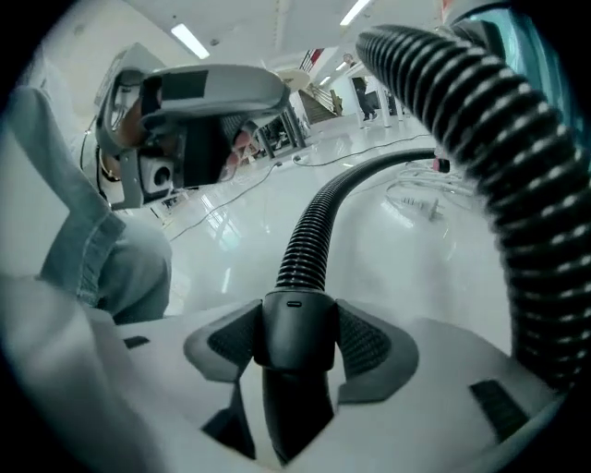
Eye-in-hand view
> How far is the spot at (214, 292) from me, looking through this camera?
23.5 centimetres
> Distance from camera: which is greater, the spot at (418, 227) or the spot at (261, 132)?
The spot at (261, 132)
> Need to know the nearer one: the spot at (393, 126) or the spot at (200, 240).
The spot at (200, 240)
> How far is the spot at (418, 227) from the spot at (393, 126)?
170.0 centimetres
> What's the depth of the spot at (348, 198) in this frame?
31.5 centimetres
